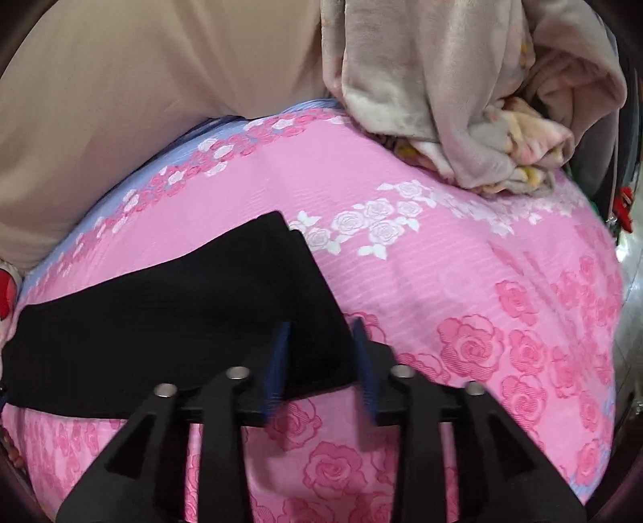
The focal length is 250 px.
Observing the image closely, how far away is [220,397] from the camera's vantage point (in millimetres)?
66

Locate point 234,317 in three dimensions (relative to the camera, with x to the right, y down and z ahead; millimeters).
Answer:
(-52, 31, 140)

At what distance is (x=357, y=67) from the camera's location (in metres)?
0.23

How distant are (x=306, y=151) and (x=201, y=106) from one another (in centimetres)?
24.4

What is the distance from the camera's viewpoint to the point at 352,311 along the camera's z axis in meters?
0.14

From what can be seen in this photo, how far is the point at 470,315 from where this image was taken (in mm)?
115

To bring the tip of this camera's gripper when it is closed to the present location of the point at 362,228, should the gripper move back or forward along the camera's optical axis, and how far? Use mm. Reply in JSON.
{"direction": "forward", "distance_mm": 48}

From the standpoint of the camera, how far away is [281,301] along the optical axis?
13.7 centimetres

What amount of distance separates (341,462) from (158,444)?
8.0cm

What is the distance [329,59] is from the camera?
0.816 feet

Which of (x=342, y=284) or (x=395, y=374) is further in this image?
(x=342, y=284)

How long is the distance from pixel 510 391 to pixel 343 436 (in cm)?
8.4

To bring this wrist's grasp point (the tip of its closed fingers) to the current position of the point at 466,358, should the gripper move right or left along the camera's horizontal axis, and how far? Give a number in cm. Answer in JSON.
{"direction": "right", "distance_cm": 7.0}

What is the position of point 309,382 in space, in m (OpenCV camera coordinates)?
(-0.006, 0.058, 0.113)

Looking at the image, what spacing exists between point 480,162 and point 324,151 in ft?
0.56

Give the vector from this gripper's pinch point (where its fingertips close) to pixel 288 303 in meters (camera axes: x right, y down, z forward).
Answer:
(-0.019, -0.015, 0.007)

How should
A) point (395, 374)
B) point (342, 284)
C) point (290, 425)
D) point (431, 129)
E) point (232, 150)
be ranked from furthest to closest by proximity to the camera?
point (232, 150) > point (431, 129) > point (342, 284) > point (290, 425) > point (395, 374)

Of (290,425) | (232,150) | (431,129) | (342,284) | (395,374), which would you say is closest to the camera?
(395,374)

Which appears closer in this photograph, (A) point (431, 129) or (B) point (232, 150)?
(A) point (431, 129)

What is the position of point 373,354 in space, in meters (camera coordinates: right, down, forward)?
(0.020, 0.035, 0.091)

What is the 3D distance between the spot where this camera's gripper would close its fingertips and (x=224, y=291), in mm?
67

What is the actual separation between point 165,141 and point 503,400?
55.3cm

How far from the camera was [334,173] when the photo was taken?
23.0 centimetres

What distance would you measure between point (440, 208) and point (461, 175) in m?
0.09

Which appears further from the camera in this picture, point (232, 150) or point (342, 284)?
point (232, 150)

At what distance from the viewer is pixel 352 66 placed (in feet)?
0.76

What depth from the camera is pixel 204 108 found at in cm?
33.9
